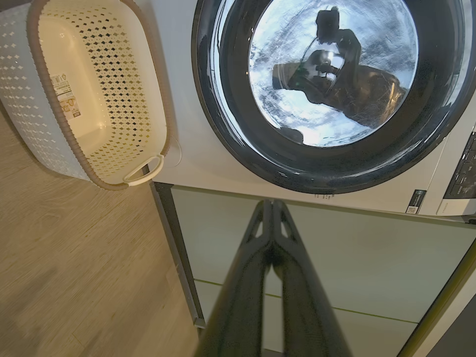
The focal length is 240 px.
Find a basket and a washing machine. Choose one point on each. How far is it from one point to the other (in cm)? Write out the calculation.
Basket: at (69, 51), depth ≈ 43.9 cm
Washing machine: at (353, 100), depth ≈ 47.9 cm
Gap across the image ≈ 55.1 cm
Depth gap = 47.9 − 43.9 = 4.0 cm
Straight-line distance = √(gap across the image² + depth gap²) = √(55.1² + 4.0²) = 55.2 cm
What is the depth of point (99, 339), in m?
0.579
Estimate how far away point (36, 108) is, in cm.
31.6
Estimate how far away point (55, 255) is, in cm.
45.8
